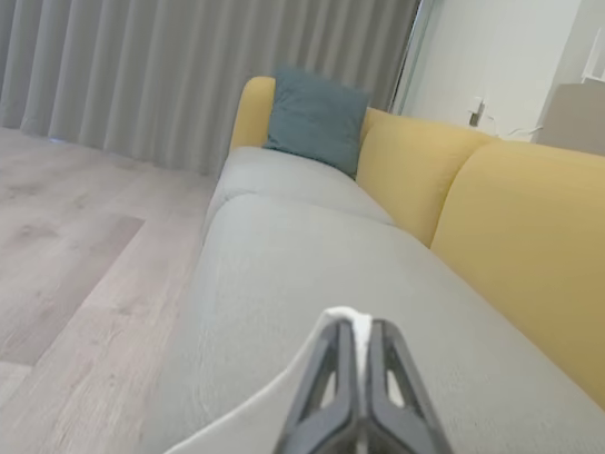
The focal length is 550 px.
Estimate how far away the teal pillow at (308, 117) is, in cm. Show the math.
Real size ≈ 42.9 cm
Endpoints: (272, 105), (359, 134)
Apparent size = √((359 − 272)² + (134 − 105)²) = 92 px
Distance from the camera = focal length × real size ÷ apparent size = 550 × 42.9 ÷ 92 = 256.5 cm
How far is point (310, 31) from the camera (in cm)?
331.3
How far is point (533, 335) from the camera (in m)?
0.994
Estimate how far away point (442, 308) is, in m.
0.871
